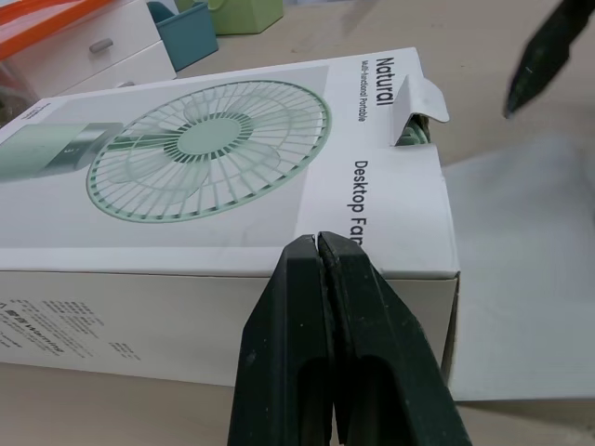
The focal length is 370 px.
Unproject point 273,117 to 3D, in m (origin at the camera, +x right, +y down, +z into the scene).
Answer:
(-0.010, -0.044, 0.159)

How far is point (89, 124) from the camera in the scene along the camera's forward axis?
186 millimetres

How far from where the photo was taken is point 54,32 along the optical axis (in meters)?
0.37

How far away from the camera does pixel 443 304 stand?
9.9cm

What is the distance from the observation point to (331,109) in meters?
0.15

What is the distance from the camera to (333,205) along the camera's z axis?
116 mm

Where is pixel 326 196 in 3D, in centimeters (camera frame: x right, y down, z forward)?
(0.9, -0.8, 11.9)

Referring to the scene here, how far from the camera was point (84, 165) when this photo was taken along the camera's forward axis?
0.16 meters

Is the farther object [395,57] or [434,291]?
[395,57]

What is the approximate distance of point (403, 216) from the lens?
0.358 ft

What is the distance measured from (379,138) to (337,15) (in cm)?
52.9

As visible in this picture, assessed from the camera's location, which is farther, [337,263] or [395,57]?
[395,57]

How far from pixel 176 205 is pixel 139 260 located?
2.4 centimetres

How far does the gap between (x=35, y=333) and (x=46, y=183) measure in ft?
0.20

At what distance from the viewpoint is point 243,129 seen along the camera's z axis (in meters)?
0.15

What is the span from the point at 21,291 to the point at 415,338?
0.13m

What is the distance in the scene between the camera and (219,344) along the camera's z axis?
131 millimetres

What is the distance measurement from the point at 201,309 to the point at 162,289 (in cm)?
1.4

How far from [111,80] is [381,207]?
0.44m

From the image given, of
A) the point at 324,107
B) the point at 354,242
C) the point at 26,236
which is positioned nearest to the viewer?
the point at 354,242

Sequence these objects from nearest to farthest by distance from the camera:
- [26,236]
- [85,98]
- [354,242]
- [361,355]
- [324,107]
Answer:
1. [361,355]
2. [354,242]
3. [26,236]
4. [324,107]
5. [85,98]

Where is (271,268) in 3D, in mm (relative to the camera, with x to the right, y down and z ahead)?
(-7, 13, 99)
